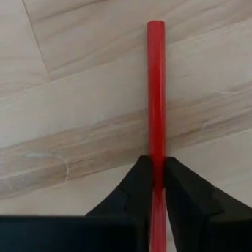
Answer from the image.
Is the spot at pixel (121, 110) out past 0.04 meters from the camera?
Yes.

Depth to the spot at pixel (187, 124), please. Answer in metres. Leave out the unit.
0.095

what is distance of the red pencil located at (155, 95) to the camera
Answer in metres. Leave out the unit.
0.091

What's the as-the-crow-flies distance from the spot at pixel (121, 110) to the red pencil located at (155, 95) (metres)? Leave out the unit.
0.015

